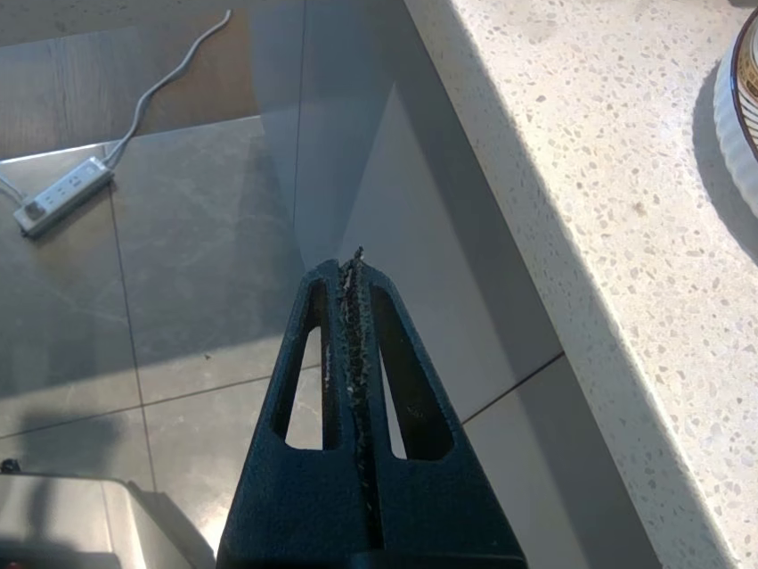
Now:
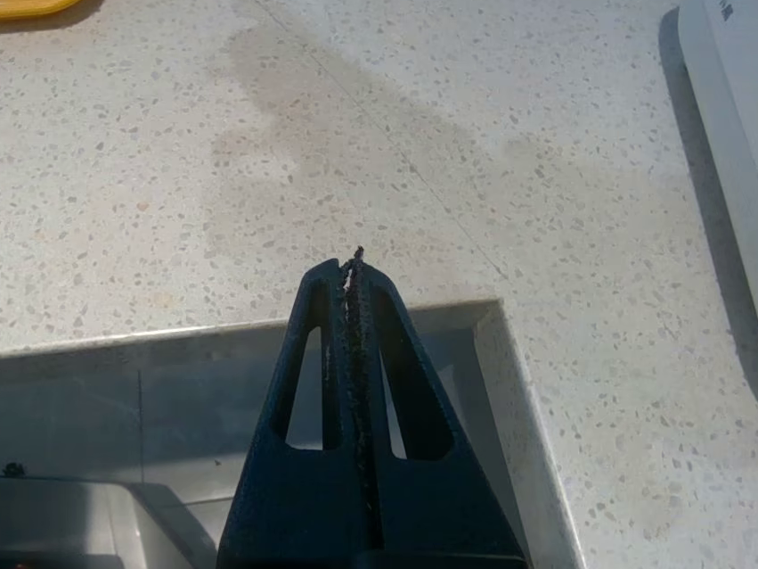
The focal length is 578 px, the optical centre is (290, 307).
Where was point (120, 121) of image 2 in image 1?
out of view
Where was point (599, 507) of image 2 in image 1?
[494, 26]
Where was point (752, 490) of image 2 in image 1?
[606, 10]
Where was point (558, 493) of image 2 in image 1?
[463, 21]
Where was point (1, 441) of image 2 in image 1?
out of view
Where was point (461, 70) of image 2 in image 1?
out of view
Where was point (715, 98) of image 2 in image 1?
out of view
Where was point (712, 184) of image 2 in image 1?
out of view
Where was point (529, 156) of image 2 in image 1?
out of view
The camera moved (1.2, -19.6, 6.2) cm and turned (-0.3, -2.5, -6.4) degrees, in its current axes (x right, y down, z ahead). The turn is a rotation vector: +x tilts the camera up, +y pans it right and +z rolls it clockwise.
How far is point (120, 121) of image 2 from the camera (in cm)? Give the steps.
In image 1: out of view, so can't triangulate
Estimated depth ~ 26.4 cm
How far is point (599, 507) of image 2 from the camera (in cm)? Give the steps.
In image 1: (494, 26)
Lens distortion: small
With the camera's turn undone = (494, 26) rotated by (0.3, 2.5, 6.4) degrees = (554, 44)
Parallax in y = 44 - 507 = -463 px
Pixels from centre = 44 - 307 = -263 px
Depth = (focal length * move down - pixels from centre * move ahead) / parallax = (578 * (-19.6) - (-263) * 6.2) / (-463) = (-11328.8 - (-1630.6)) / (-463) = -9698.2 / (-463) = 20.9 cm
